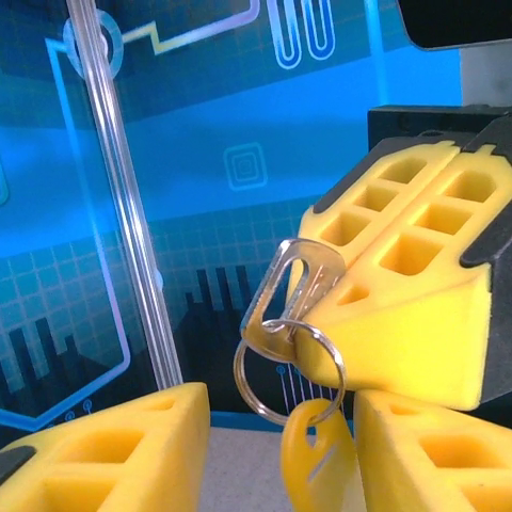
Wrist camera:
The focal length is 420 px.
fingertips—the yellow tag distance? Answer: About 16 millimetres.
